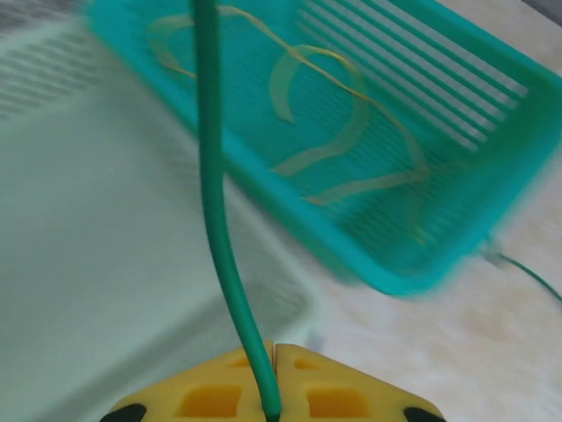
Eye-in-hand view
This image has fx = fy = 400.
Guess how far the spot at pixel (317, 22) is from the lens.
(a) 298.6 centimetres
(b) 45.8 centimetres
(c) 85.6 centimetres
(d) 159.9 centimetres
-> b
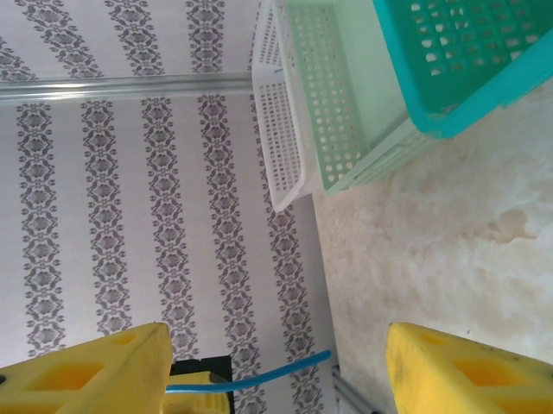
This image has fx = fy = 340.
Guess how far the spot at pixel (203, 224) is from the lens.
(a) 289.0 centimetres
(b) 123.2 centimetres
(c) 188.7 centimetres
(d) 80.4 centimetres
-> d
